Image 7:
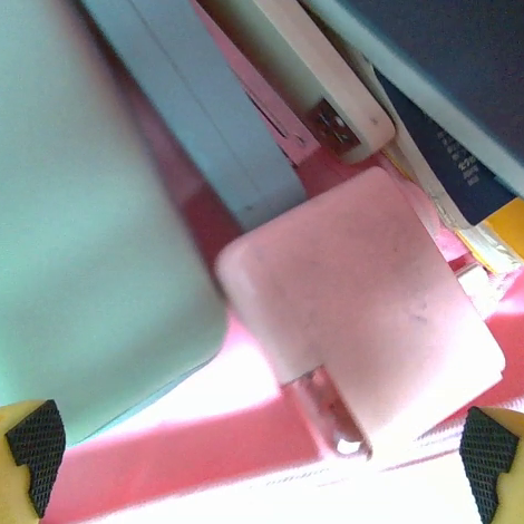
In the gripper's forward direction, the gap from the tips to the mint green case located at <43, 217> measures 0.05 m.
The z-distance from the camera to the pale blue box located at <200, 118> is 0.15 m.
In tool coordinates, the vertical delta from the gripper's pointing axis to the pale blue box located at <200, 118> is 0.05 m up.
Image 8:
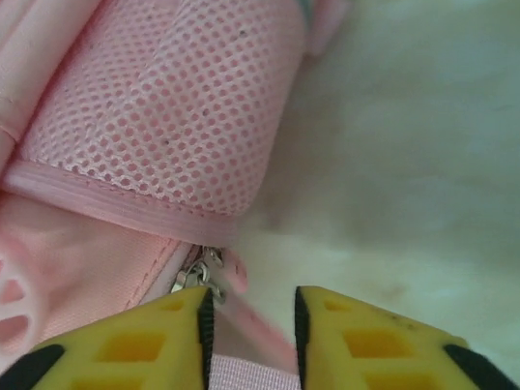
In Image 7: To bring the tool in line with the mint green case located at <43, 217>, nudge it left.
